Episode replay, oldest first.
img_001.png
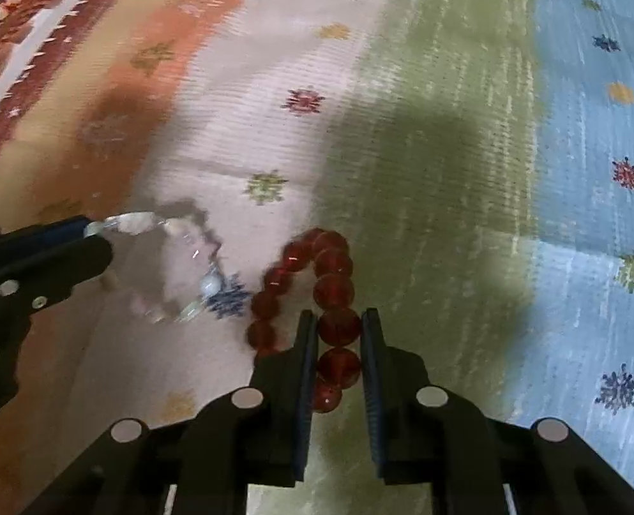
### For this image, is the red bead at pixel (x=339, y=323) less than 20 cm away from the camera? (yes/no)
Yes.

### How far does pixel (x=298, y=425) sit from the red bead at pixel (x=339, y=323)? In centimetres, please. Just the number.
4.6

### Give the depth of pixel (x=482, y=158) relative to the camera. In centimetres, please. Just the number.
18.2

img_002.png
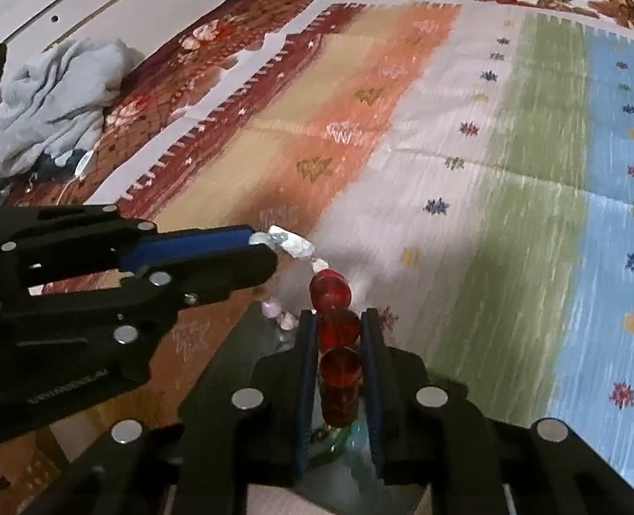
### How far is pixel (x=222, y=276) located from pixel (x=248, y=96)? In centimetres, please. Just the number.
45.9

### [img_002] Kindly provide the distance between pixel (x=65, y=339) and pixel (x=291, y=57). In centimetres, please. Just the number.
58.3

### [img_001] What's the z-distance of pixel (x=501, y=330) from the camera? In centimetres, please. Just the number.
15.4

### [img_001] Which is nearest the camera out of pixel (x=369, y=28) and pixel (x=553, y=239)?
pixel (x=553, y=239)

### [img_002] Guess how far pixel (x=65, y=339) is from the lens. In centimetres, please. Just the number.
9.4

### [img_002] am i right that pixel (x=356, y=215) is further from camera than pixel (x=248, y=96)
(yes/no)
No.

